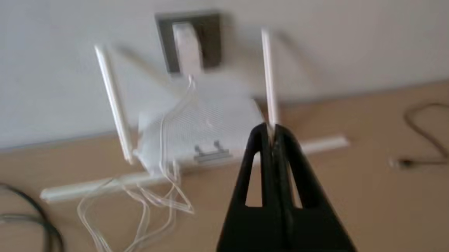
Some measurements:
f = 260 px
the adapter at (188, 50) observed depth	35.8 cm
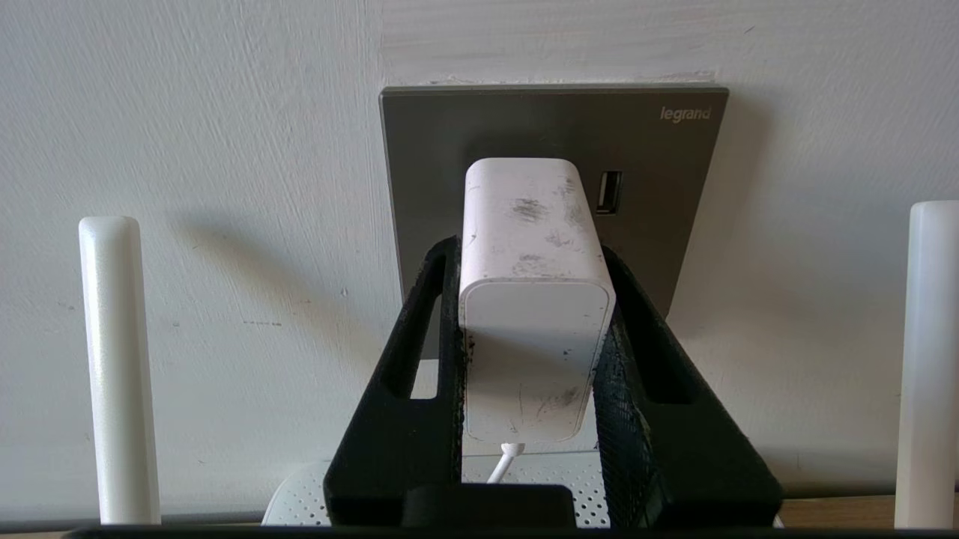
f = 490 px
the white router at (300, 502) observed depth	18.9 cm
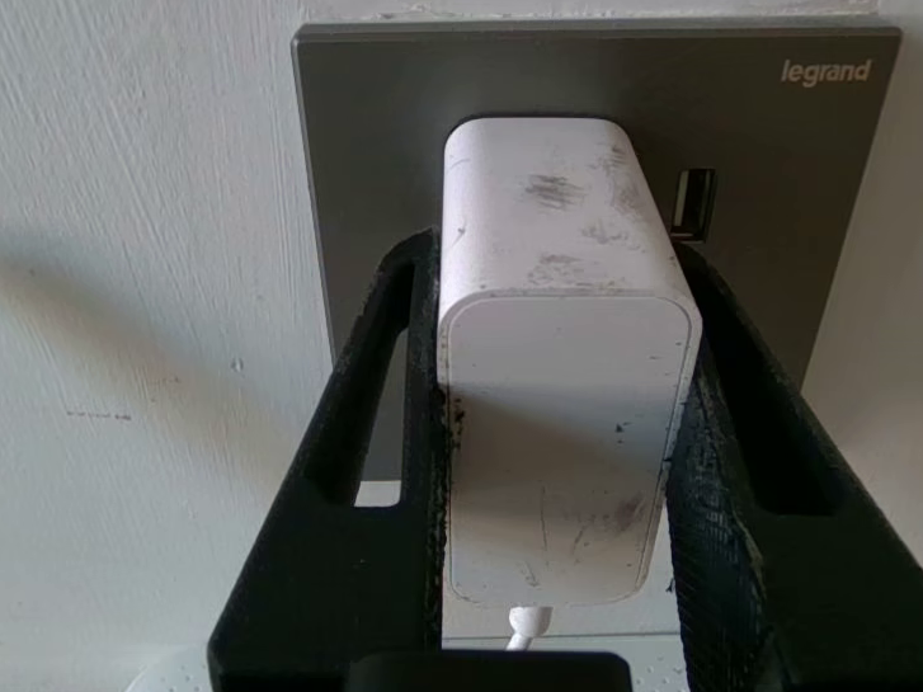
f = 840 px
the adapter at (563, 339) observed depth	9.4 cm
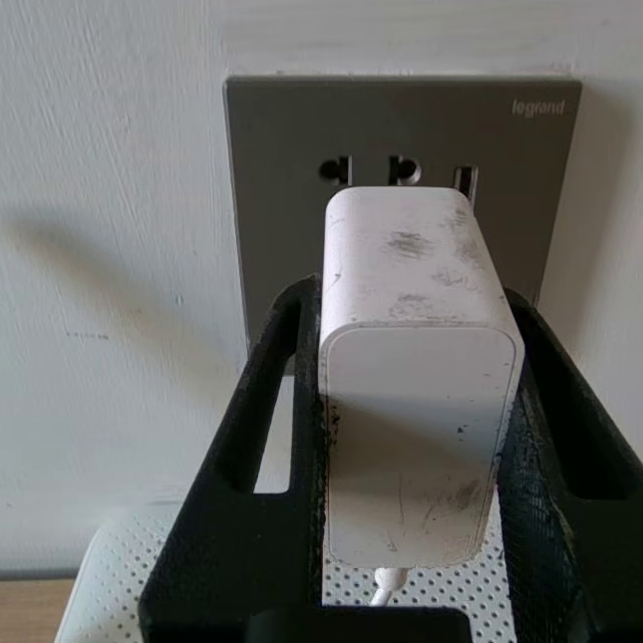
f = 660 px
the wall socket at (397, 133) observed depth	16.2 cm
